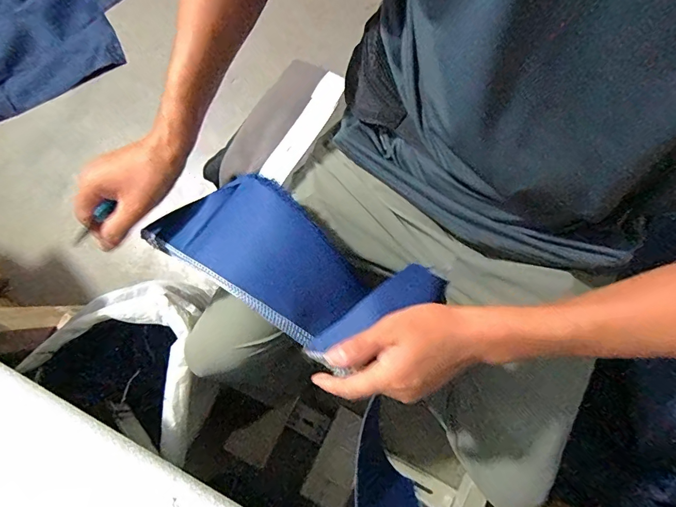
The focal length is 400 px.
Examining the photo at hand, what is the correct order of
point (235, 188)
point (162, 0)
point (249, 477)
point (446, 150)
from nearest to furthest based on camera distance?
point (446, 150)
point (235, 188)
point (249, 477)
point (162, 0)

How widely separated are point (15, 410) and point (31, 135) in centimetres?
111.3

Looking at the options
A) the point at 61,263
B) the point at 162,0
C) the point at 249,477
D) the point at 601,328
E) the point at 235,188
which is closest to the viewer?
the point at 601,328

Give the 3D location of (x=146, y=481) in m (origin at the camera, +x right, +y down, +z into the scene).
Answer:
(-0.170, 0.202, 0.357)

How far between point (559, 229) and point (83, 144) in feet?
4.307

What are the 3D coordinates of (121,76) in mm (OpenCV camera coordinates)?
(-656, -536, 1221)

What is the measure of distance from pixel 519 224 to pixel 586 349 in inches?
5.59

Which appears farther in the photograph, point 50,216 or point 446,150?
point 50,216

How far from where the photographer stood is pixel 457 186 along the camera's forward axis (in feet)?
1.394

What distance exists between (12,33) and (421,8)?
1402 millimetres

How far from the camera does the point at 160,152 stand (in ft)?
1.344

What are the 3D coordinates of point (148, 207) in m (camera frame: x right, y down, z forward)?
(-0.197, -0.047, 0.418)

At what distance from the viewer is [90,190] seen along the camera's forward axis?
0.403 metres

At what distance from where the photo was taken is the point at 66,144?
120.4 cm

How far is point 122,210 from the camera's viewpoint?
40.8 cm

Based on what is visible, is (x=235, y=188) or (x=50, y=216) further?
(x=50, y=216)

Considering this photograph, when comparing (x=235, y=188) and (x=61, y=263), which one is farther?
(x=61, y=263)

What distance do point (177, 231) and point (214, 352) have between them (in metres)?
0.166

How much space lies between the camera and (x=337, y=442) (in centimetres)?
99.6

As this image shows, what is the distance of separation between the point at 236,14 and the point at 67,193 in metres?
1.020

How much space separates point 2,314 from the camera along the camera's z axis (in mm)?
719

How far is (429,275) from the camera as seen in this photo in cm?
41.2

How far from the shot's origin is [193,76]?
1.303ft
